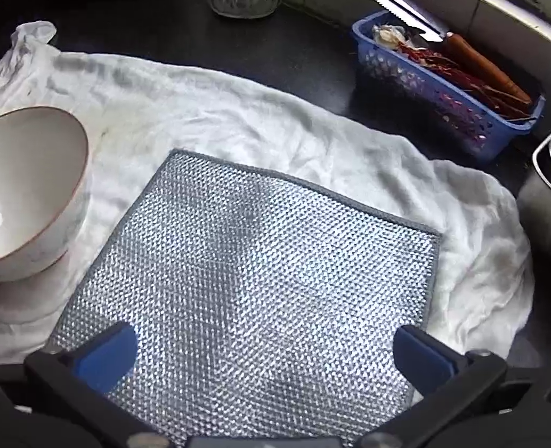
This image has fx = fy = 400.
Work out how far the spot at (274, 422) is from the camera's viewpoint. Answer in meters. 0.174 m
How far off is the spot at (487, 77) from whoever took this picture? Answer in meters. 0.292 m
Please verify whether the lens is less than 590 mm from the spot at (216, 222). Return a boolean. true
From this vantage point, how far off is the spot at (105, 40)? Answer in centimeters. 37.0 cm
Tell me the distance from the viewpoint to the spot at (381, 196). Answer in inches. 10.4 in
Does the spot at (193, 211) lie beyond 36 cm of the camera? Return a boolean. false
